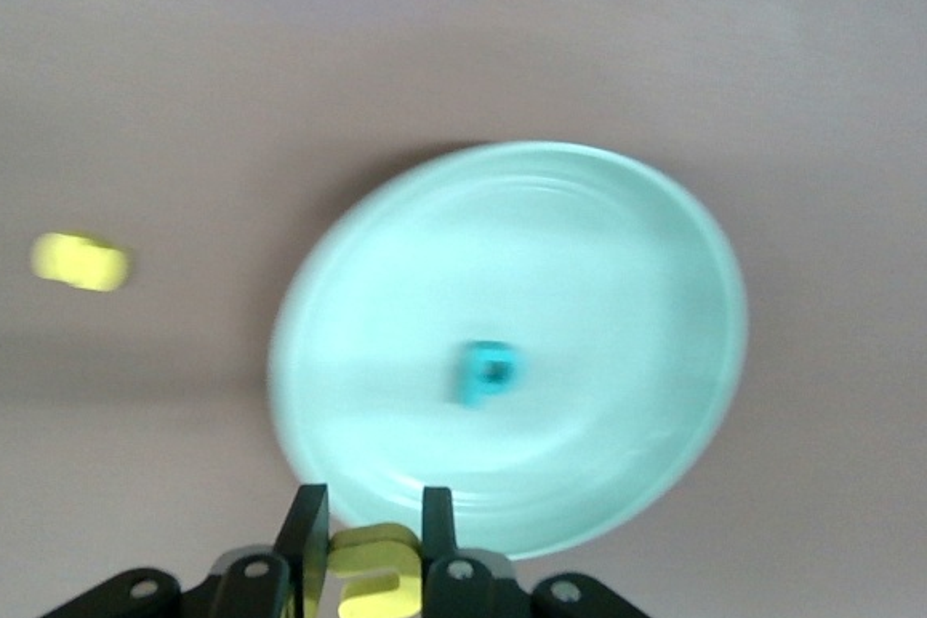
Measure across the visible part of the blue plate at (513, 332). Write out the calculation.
Actual size ~ 20.6 cm
Edges: (285, 299), (733, 388)
Apparent size = sqrt((733 - 285)**2 + (388 - 299)**2) = 457 px
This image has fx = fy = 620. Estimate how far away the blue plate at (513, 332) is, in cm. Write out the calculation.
Distance = focal length * actual size / apparent size = 620 * 20.6 / 457 = 27.9 cm
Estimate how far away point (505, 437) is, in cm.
29.9
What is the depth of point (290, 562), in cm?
12.4
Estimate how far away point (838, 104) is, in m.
0.265
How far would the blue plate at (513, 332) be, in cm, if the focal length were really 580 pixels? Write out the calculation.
Distance = focal length * actual size / apparent size = 580 * 20.6 / 457 = 26.1 cm
